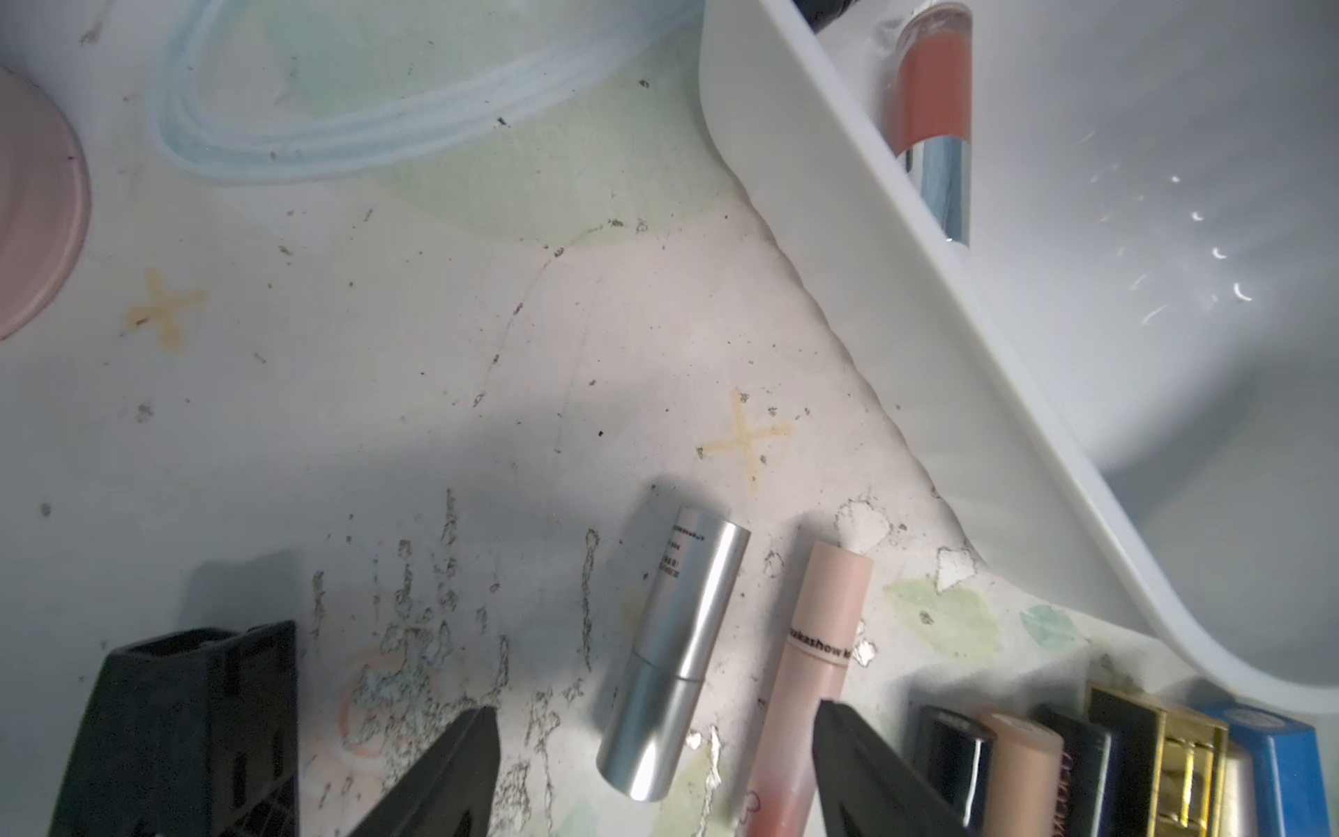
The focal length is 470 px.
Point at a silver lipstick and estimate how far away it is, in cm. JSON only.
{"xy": [704, 553], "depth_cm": 13.4}
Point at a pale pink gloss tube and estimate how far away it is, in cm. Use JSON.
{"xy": [816, 655], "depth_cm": 14.0}
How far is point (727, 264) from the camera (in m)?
0.161
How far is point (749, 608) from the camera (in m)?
0.156
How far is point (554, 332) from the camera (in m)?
0.155
